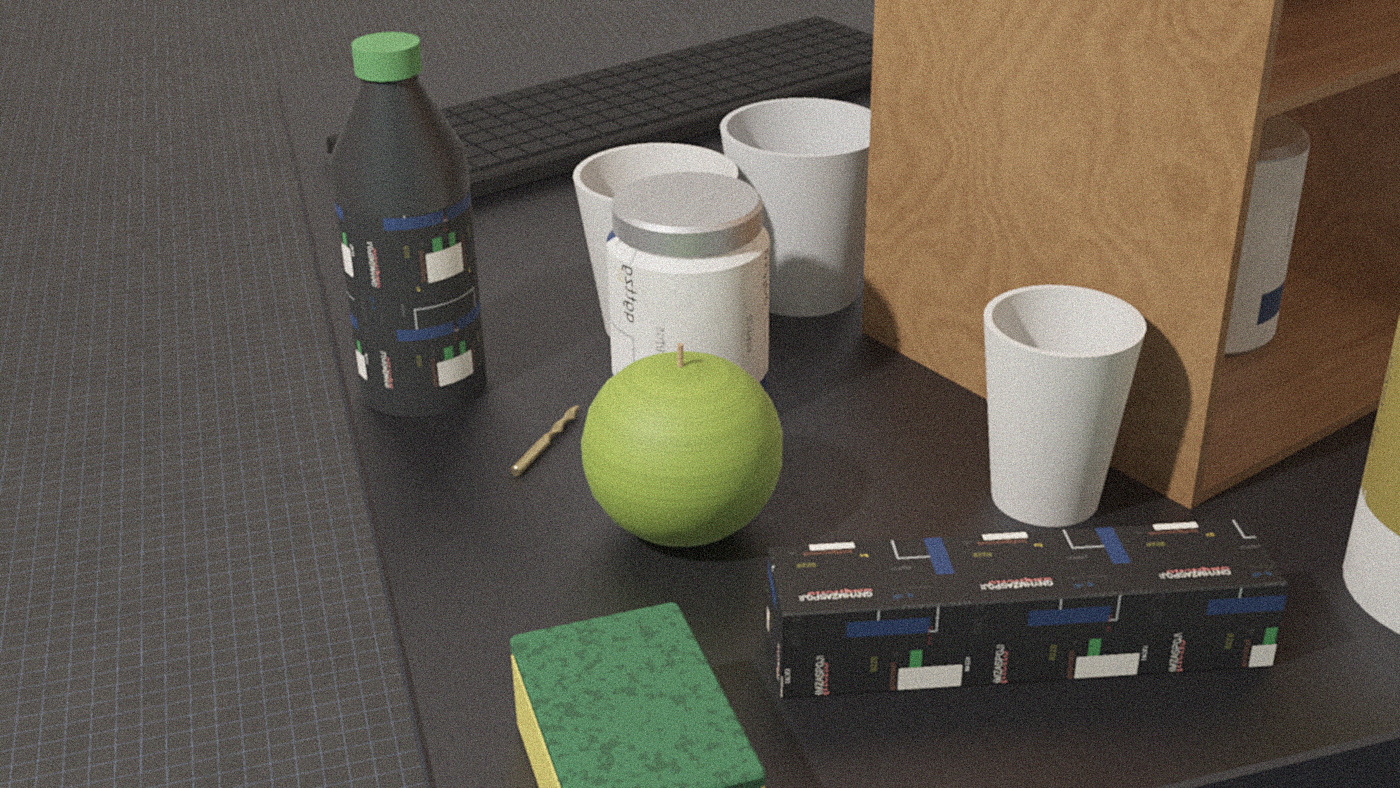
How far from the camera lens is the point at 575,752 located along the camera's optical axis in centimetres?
51.0

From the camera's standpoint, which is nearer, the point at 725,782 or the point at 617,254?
the point at 725,782

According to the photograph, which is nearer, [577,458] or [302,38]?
[577,458]

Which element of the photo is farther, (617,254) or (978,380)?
(978,380)

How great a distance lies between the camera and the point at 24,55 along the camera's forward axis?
356.3 cm

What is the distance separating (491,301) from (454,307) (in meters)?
0.127

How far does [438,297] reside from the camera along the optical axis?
749 mm

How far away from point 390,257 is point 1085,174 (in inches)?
12.25

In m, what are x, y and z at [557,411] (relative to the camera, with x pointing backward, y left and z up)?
(-0.778, 0.069, -0.008)

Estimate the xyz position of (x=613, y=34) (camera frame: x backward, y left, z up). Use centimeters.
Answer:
(-364.0, 19.6, 81.4)

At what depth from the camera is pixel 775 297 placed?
2.819 feet

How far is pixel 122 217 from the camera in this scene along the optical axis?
2763mm

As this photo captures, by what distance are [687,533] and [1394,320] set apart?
42.3 cm

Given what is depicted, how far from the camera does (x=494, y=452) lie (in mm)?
746

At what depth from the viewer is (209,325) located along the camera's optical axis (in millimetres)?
2402

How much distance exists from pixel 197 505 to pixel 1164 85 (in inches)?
62.31

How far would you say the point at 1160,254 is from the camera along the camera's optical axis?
66.7cm
